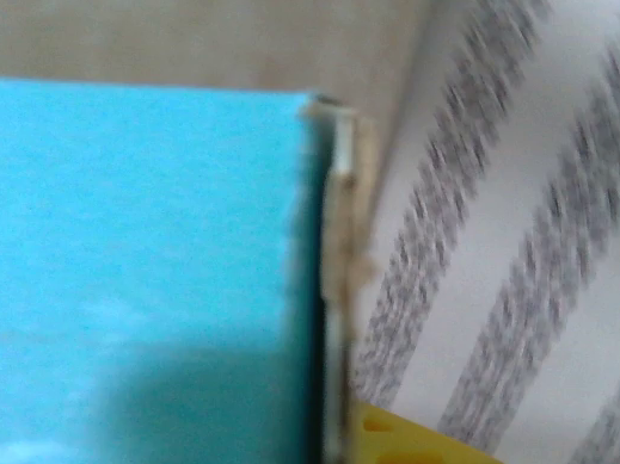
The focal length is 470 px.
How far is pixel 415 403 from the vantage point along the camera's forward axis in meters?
0.58

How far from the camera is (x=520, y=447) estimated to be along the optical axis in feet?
1.63

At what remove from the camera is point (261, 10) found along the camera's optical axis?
328 mm

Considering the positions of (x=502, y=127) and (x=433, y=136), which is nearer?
(x=502, y=127)

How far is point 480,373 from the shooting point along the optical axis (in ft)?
1.70

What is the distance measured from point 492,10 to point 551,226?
21.3 centimetres

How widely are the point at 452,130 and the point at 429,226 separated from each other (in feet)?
0.35

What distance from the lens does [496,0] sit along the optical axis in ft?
1.46

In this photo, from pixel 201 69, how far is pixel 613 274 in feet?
1.27

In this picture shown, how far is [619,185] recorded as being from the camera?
1.317 feet

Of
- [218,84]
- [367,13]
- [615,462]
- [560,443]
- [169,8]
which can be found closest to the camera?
[169,8]

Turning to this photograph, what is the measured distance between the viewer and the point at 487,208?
0.48m

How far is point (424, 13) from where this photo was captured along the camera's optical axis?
465 millimetres

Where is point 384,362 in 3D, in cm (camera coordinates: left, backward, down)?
(-9.7, -60.4, 17.0)

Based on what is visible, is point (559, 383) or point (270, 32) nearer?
point (270, 32)

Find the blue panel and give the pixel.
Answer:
(120, 282)

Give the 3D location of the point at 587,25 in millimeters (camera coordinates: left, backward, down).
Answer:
(-238, -399, -177)

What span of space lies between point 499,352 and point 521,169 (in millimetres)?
196
